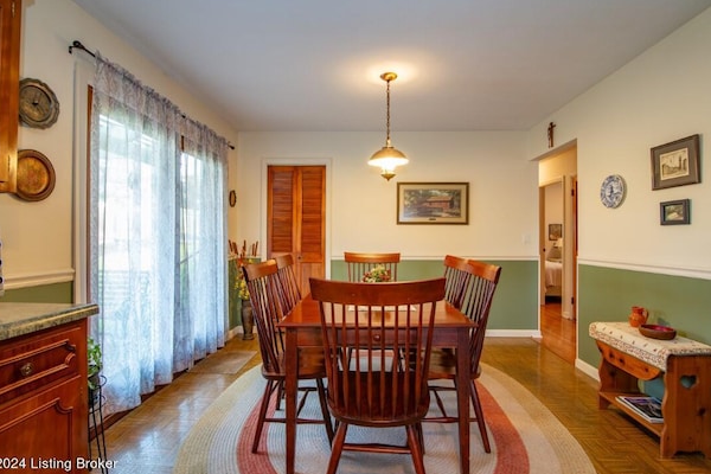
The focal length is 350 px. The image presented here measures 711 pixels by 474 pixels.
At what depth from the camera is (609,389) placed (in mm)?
2473

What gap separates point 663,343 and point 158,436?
3.05m

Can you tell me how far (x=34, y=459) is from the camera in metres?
1.21

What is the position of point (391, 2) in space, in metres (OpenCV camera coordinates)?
(0.20, -1.32, 1.96)

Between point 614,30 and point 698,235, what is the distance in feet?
4.53

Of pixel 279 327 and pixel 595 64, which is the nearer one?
pixel 279 327

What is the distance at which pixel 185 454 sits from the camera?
1.97 meters

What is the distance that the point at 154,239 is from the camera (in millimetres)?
2637

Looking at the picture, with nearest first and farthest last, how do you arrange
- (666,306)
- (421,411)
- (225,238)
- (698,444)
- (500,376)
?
(421,411), (698,444), (666,306), (500,376), (225,238)

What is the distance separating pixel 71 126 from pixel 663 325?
390 cm

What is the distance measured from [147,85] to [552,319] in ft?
18.7

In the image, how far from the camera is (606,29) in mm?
2185

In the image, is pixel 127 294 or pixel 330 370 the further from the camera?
pixel 127 294

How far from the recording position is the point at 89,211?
2.09 meters

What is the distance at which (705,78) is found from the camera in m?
2.05

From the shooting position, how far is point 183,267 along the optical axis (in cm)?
312

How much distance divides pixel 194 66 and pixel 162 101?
0.37 m

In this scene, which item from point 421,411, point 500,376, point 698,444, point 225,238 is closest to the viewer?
point 421,411

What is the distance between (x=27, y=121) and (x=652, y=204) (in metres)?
3.78

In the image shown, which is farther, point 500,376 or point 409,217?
point 409,217

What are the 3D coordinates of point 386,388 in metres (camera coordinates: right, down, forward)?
(0.15, 0.74, 1.73)

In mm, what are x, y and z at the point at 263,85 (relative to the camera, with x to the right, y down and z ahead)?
(-815, -1344, 3110)

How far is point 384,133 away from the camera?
4460 mm
